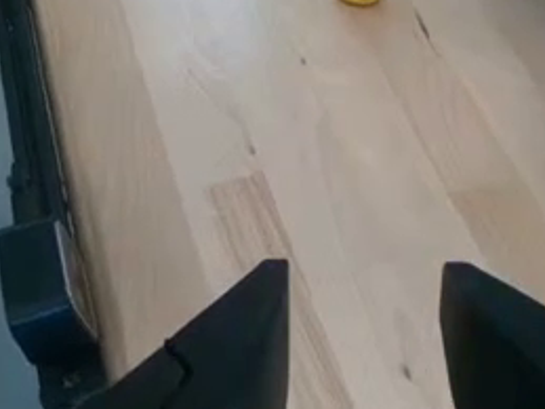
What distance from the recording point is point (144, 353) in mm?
319

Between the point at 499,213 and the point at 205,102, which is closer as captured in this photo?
the point at 499,213

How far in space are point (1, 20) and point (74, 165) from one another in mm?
117

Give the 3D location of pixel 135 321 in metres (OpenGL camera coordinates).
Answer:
(-0.064, -0.054, -0.326)

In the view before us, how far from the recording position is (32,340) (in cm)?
27.6

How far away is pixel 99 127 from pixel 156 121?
0.031m

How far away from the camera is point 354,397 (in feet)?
1.023

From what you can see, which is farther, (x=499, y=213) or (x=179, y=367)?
(x=499, y=213)

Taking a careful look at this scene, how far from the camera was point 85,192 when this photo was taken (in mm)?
362

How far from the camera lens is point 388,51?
429 millimetres

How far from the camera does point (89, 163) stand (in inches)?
14.63

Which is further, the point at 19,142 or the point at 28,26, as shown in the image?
the point at 28,26

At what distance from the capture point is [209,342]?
76 mm

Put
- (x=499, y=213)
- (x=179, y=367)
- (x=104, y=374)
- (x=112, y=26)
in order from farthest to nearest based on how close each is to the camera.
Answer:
1. (x=112, y=26)
2. (x=499, y=213)
3. (x=104, y=374)
4. (x=179, y=367)

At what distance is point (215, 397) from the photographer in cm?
6.5

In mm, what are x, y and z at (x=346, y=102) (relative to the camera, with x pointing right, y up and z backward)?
(44, 61, -404)

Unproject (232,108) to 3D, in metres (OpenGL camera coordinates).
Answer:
(-0.023, 0.056, -0.397)

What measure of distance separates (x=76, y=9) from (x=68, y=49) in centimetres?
3.6

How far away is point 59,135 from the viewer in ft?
1.254

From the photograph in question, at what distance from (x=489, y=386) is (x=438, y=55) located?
37.4cm

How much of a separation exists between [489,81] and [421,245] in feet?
0.433

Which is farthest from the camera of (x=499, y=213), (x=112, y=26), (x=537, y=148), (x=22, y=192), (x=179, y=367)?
(x=112, y=26)

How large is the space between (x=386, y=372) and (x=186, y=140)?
16.5 cm
